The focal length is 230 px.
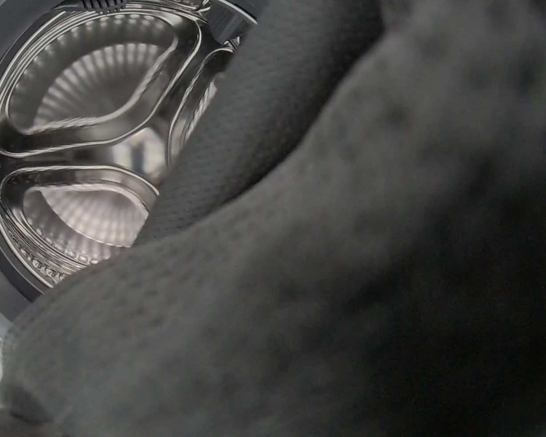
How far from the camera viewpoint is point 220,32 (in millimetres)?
314

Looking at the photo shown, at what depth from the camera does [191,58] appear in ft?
1.16

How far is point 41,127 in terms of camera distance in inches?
9.08

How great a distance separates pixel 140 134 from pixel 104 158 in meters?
0.07

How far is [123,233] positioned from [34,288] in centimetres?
24.5

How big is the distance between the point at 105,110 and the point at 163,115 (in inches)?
3.77

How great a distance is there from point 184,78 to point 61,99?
8.20 inches

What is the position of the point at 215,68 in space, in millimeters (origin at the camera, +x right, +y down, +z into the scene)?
(-95, -280, 379)

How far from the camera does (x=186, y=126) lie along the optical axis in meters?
0.37

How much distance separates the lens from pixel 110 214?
1.079 ft

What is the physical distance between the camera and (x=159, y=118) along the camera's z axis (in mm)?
338

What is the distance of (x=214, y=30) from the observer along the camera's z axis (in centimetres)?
32.0

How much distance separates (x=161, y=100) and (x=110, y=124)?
0.09 meters

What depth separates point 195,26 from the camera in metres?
0.32

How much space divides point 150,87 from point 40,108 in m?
0.18

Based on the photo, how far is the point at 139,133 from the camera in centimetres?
32.3

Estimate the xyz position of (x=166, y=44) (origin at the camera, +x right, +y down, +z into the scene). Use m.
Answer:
(-0.169, -0.310, 0.322)

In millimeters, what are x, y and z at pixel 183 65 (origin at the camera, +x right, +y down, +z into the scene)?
(-145, -274, 348)
